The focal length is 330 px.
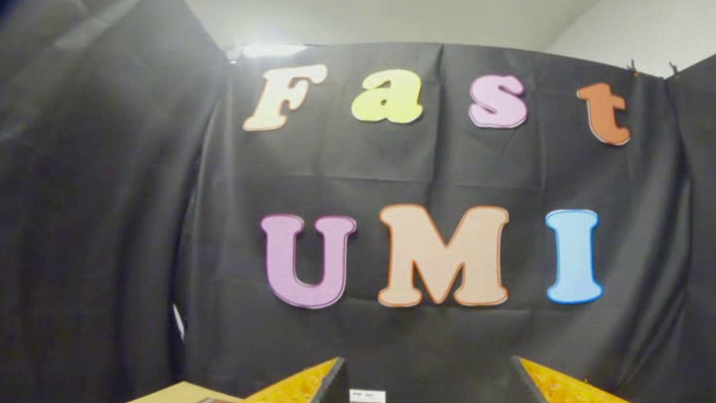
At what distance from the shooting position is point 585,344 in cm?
69.7

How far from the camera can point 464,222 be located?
0.898 metres

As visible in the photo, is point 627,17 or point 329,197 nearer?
point 329,197

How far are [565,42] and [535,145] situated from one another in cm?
184.3

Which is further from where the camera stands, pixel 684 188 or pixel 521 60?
pixel 521 60

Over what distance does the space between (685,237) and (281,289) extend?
4.349ft

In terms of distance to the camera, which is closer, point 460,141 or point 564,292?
point 564,292

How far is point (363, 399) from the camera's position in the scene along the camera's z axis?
616 millimetres

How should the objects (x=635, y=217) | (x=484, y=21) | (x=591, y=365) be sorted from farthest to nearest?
(x=484, y=21), (x=635, y=217), (x=591, y=365)

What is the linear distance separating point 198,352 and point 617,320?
1344 millimetres

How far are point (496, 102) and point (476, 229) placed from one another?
49.5 centimetres

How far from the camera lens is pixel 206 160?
1100 millimetres

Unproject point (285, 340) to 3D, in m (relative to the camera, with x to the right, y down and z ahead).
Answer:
(-0.241, 0.465, 0.914)

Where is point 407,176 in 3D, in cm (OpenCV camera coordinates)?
(14.2, -8.5, 96.8)

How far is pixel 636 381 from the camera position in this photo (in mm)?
610

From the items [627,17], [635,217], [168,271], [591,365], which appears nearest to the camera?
[591,365]

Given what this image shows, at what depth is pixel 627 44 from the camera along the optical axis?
3.896 feet

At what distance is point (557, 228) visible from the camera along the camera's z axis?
0.833 m

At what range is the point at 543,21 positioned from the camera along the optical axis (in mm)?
1873

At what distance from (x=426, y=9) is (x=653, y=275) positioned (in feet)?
7.658

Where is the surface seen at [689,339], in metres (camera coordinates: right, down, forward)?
(1.003, 0.480, 0.554)

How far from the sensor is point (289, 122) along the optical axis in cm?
110.8

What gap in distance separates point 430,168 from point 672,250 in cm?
85.6
